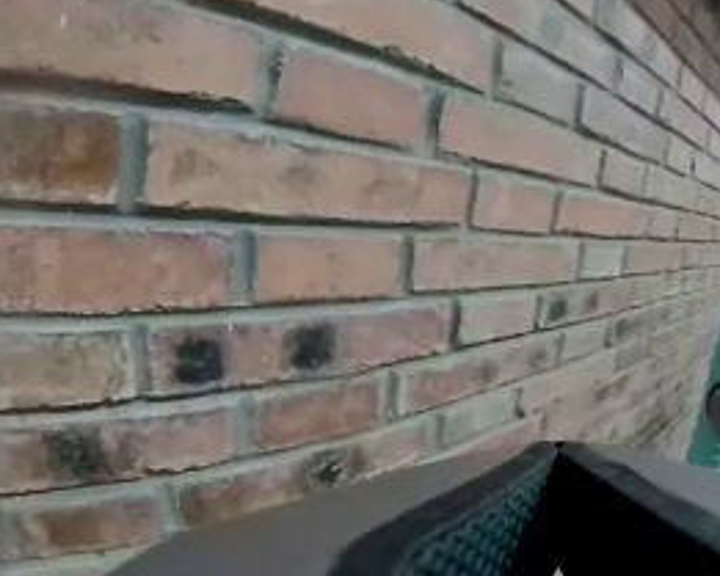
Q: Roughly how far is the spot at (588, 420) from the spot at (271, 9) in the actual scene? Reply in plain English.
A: Straight-line distance, the spot at (588, 420) to the spot at (271, 9): 665 mm.
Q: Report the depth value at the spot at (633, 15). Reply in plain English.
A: The spot at (633, 15) is at a depth of 347 mm.
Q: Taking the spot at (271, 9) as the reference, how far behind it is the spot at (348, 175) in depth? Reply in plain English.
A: From the viewpoint, the spot at (348, 175) is farther than the spot at (271, 9) by approximately 59 mm.
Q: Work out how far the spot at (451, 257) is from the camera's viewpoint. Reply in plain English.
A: The spot at (451, 257) sits 352 mm from the camera.
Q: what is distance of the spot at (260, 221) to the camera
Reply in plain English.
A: The camera is separated from the spot at (260, 221) by 275 mm.
